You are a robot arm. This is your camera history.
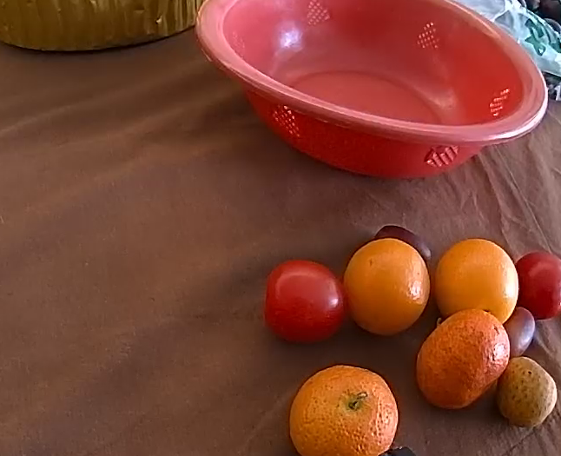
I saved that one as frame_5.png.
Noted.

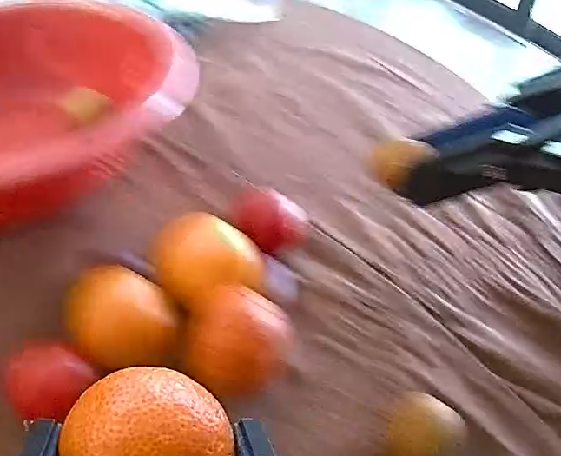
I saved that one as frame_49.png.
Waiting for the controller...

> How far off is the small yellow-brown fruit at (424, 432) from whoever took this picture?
Approx. 6.7 in
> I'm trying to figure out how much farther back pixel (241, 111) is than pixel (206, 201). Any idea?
Approx. 2.7 in
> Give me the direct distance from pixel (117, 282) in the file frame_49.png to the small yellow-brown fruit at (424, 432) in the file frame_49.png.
Approx. 4.7 in
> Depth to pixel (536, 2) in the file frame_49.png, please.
Approx. 76.8 in
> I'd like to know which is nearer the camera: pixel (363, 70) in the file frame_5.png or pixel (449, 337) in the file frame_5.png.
Pixel (449, 337) in the file frame_5.png
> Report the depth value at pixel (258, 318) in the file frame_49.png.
Approx. 7.1 in
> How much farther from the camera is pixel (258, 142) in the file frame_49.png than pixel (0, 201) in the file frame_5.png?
2.5 in
